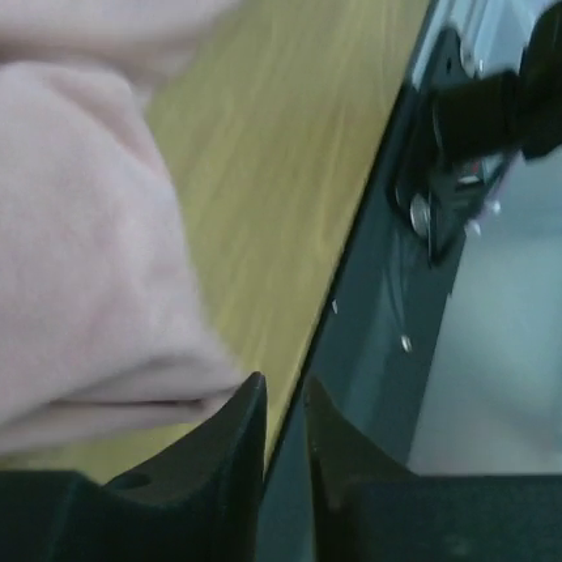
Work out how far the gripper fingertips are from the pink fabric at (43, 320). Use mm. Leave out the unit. 99
